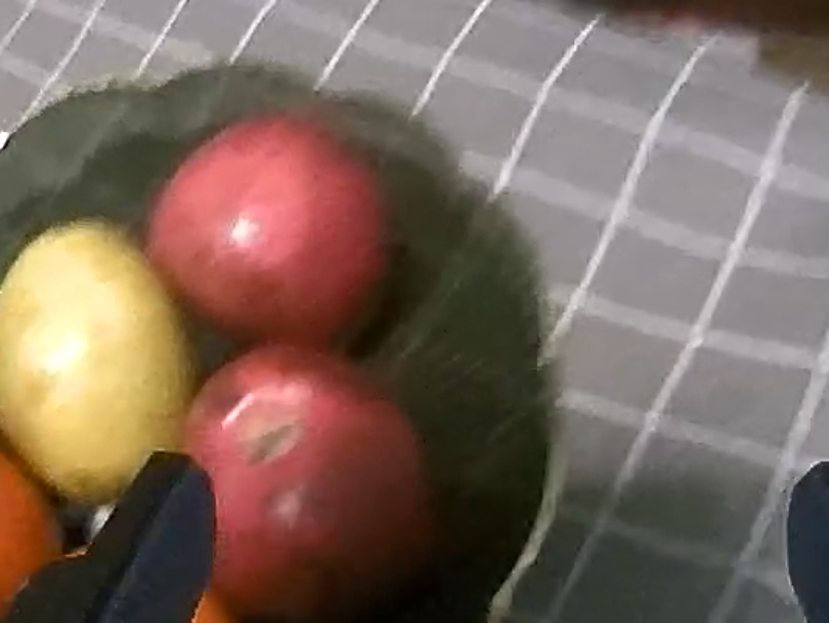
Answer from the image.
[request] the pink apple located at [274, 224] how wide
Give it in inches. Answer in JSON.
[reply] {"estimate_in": 2.5}
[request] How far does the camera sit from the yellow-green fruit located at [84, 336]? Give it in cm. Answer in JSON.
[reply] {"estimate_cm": 23.1}
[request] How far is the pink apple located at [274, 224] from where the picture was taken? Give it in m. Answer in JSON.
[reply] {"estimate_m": 0.242}
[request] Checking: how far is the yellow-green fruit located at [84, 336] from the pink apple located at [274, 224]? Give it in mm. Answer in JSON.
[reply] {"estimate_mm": 58}
